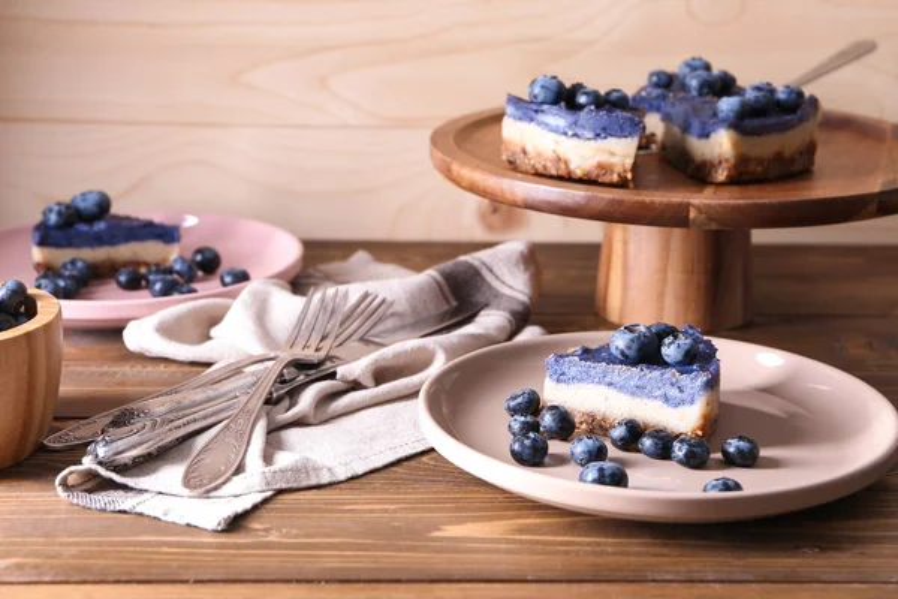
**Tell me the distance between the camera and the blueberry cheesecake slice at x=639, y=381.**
0.810 meters.

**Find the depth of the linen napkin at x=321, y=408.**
0.865 meters.

